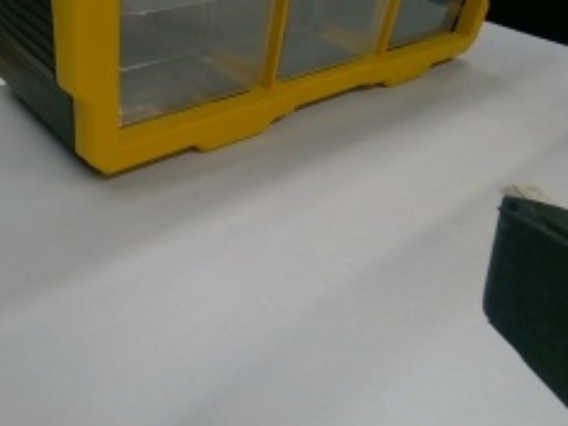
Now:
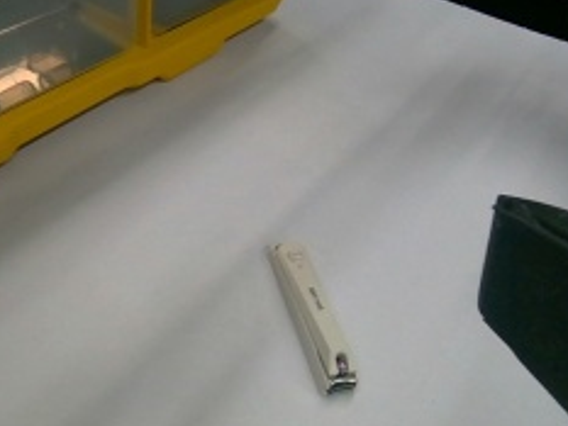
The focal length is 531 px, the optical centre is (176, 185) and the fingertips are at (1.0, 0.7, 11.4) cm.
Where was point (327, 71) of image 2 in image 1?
[517, 96]
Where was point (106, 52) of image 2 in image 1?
[351, 55]
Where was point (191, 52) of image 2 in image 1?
[407, 68]
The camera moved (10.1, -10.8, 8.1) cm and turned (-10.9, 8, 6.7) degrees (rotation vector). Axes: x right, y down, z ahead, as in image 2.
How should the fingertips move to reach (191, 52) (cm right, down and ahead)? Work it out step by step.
Same point in image 1: (407, 68)
Lens distortion: small
Without the rotation = (407, 68) rotated by (10.9, -8, -6.7) degrees = (314, -58)
Shift in x = 314 − 191 = 123 px
Pixels from centre = 314 − 176 = 138 px
Depth = (focal length × move right − pixels from centre × move ahead) / shift = (531 × 10.1 − 138 × 8.1) / 123 = (5363.1 − 1117.8) / 123 = 4245.3 / 123 = 34.5 cm
Right of the camera = (x − centre x) × depth / focal length = (191 − 176) × 34.5 / 531 = 1.0 cm
Down from the camera = (y − centre y) × depth / focal length = (52 − 185) × 34.5 / 531 = -8.6 cm
Offset = (right, down, depth) − fingertips = (1.0, -8.6, 34.5) − (1.0, 0.7, 11.4) = (0.0, -9.3, 23.1) cm
Between the fingers? no
